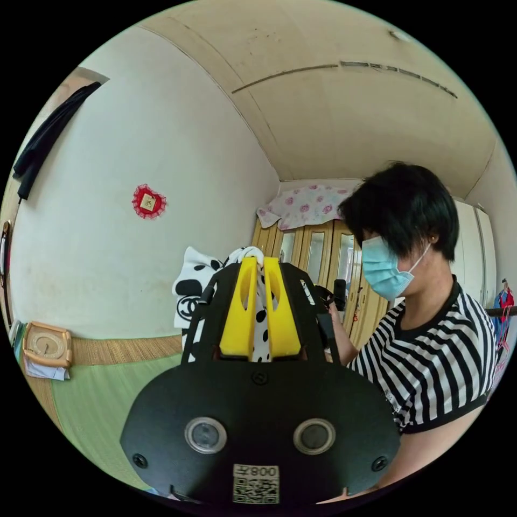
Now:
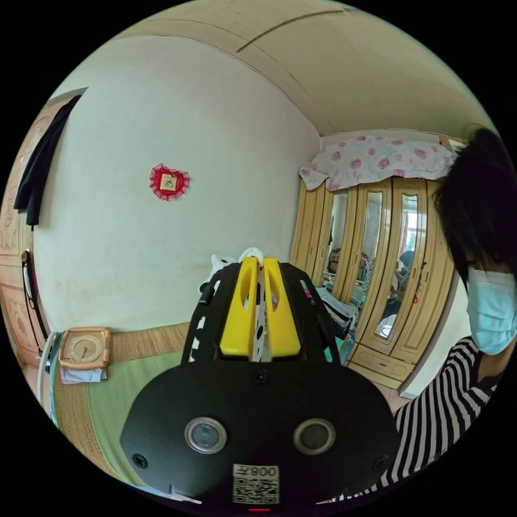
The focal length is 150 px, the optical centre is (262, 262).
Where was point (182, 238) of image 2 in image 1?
[150, 255]
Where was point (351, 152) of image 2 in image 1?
[302, 198]
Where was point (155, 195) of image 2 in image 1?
[135, 211]
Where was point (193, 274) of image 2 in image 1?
[155, 292]
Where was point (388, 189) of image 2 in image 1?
[329, 230]
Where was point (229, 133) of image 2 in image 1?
[205, 170]
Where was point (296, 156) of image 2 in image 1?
[256, 198]
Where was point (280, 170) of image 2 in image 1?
[241, 208]
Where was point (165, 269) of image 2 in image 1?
[131, 281]
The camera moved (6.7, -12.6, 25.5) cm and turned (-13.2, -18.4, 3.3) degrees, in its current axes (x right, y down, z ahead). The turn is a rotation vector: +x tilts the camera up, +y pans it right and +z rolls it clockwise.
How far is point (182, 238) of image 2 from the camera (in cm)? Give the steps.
Match in image 1: (150, 255)
Lens distortion: too large to triangulate
Depth ≈ 138.0 cm
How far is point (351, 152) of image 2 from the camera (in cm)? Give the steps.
Match in image 1: (302, 198)
Lens distortion: too large to triangulate
Depth ≈ 171.8 cm
